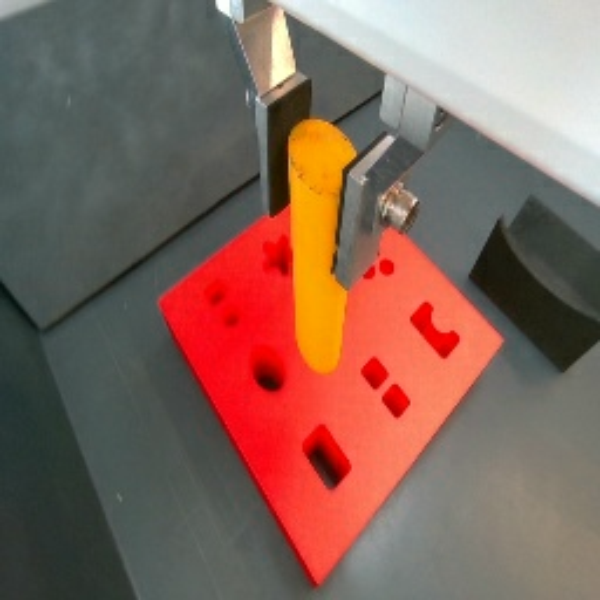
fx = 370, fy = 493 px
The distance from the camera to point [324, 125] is 13.9 cm.
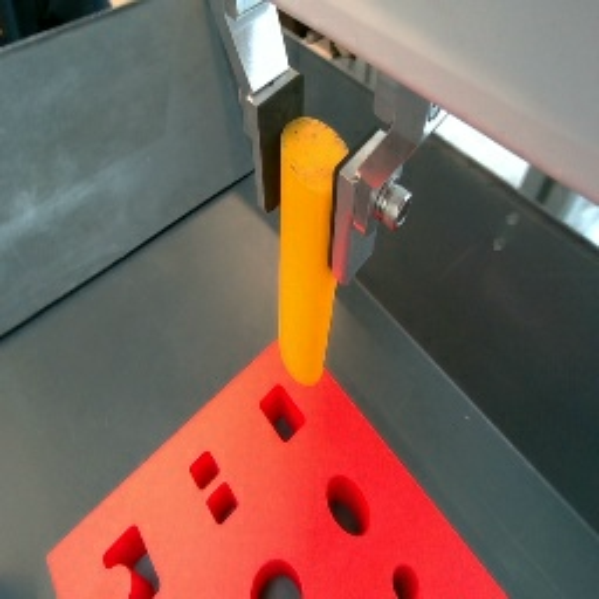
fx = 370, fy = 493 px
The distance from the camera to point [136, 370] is 38.0 cm.
